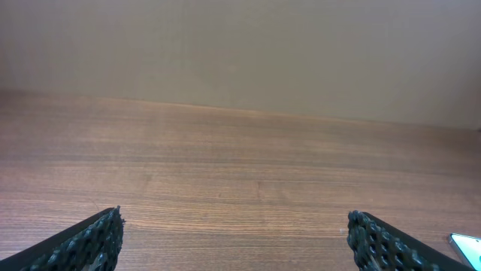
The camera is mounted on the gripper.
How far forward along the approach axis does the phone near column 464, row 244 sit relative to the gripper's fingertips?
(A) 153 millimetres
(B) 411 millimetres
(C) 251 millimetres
(A) 153 millimetres
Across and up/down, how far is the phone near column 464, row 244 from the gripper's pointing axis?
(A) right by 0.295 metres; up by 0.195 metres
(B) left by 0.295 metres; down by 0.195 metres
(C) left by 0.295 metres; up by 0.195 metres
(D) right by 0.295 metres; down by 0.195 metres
(D) right by 0.295 metres; down by 0.195 metres
